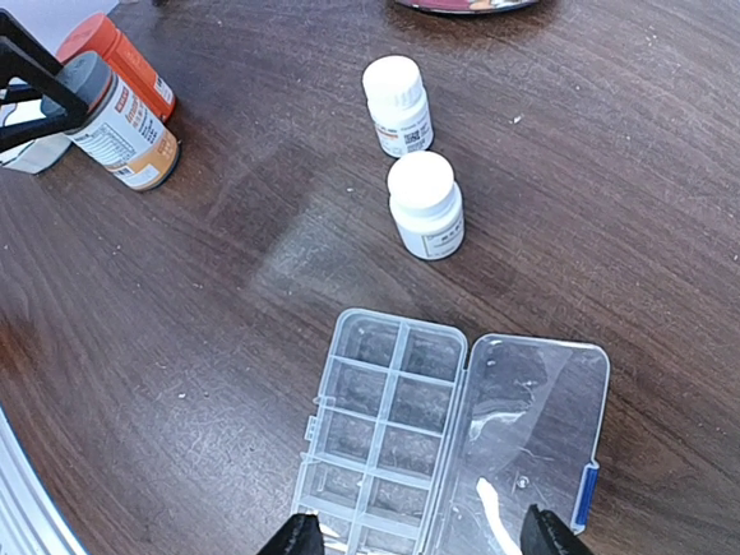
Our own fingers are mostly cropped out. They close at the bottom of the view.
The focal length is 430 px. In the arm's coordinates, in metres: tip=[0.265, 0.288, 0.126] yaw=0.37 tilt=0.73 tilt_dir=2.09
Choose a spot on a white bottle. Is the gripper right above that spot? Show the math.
White bottle: pixel (392, 82)
Where the gripper would land: (452, 484)
Offset right in the picture ≈ -0.018 m
Offset up in the picture ≈ 0.191 m
Picture right, in the arm's axes = (cos(yaw), sin(yaw)) = (cos(0.37), sin(0.37)) = (0.932, 0.362)
Picture up, in the arm's axes = (-sin(yaw), cos(yaw)) = (-0.362, 0.932)
Move = offset right × picture right + offset up × picture up = -0.018 × (0.932, 0.362) + 0.191 × (-0.362, 0.932) = (-0.086, 0.171) m
Target = tip + move = (0.265, 0.288) + (-0.086, 0.171) = (0.179, 0.459) m
Length of the move = √((-0.086)² + 0.171²) = 0.191 m
Lined up (within 0.02 m)? 0.191 ≥ 0.02, so no
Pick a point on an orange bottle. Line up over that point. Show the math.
Orange bottle: pixel (97, 35)
Where the gripper would land: (452, 484)
Offset right in the picture ≈ -0.218 m
Offset up in the picture ≈ 0.264 m
Picture right, in the arm's axes = (cos(yaw), sin(yaw)) = (cos(0.37), sin(0.37)) = (0.932, 0.362)
Picture up, in the arm's axes = (-sin(yaw), cos(yaw)) = (-0.362, 0.932)
Move = offset right × picture right + offset up × picture up = -0.218 × (0.932, 0.362) + 0.264 × (-0.362, 0.932) = (-0.299, 0.167) m
Target = tip + move = (0.265, 0.288) + (-0.299, 0.167) = (-0.034, 0.455) m
Length of the move = √((-0.299)² + 0.167²) = 0.342 m
Already lined up (within 0.02 m)? 0.342 ≥ 0.02, so no
